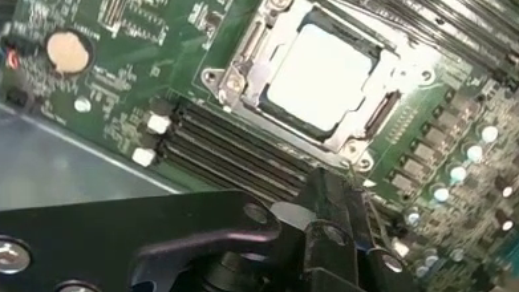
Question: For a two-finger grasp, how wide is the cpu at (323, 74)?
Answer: approx. 4.3 centimeters

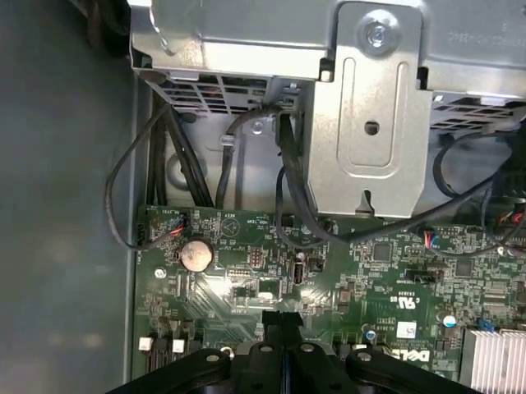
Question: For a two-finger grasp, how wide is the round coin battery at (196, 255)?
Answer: approx. 2.2 centimeters

